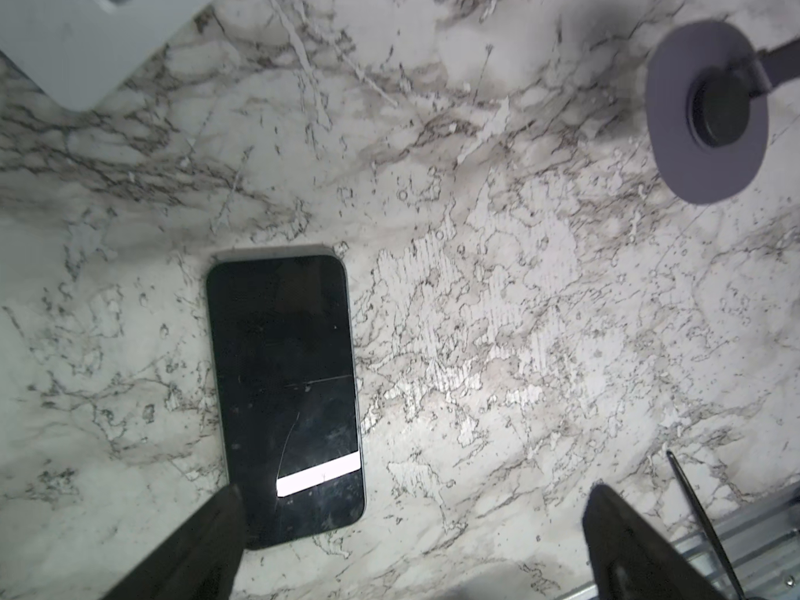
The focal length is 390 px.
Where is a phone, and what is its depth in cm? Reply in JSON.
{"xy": [277, 303], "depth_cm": 20.2}
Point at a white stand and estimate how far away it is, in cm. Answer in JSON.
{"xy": [77, 28], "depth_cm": 17.5}
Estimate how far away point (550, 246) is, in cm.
25.2
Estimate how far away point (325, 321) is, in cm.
20.9
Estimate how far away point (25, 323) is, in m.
0.181
